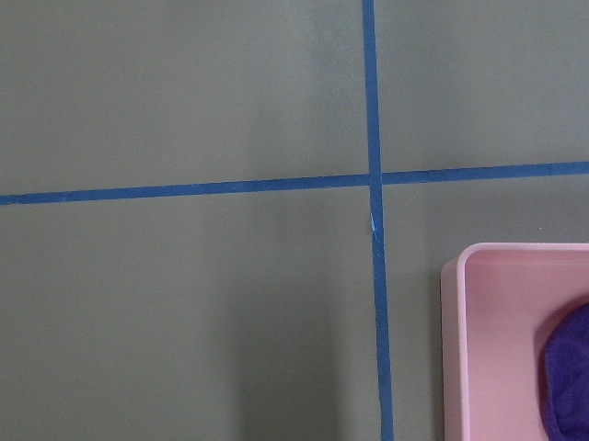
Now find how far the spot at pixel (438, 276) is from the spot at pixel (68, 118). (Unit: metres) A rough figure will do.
0.37

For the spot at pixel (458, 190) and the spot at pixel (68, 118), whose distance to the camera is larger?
spot at pixel (68, 118)

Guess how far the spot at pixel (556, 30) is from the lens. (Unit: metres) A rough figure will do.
0.36

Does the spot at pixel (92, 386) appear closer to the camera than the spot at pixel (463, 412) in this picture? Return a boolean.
false

